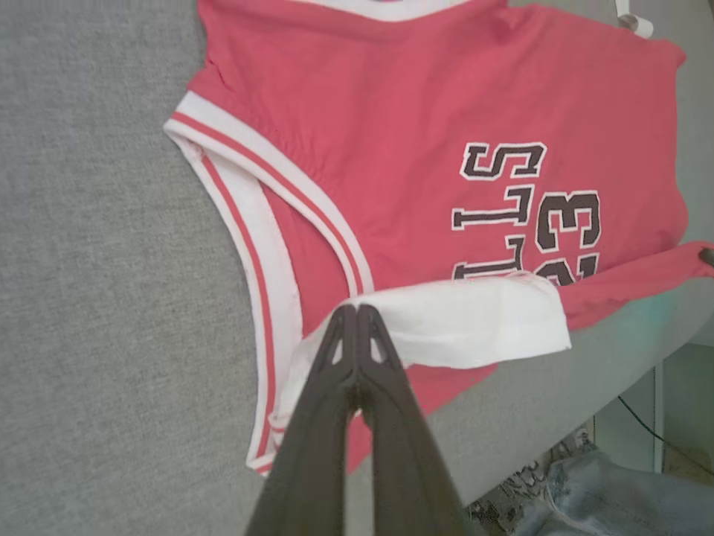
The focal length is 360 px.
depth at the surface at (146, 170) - 6 in
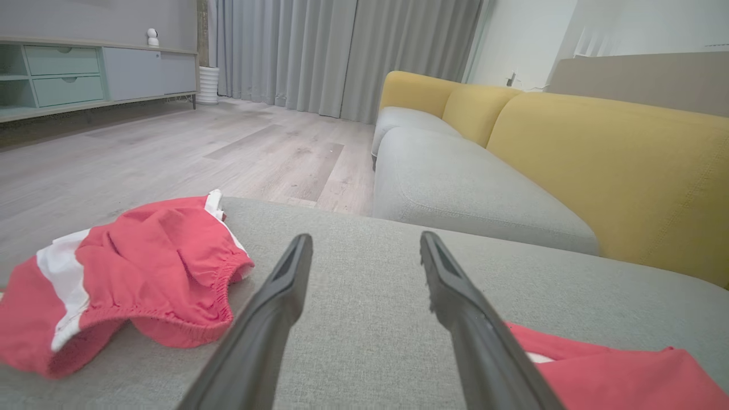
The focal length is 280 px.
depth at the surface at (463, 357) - 3 in
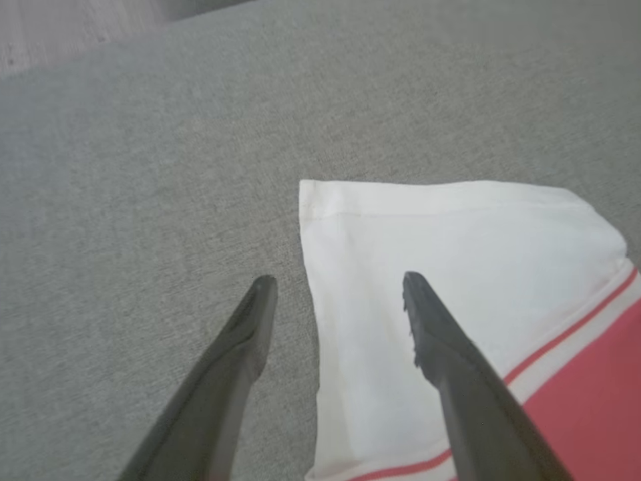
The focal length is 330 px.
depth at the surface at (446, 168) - 6 in
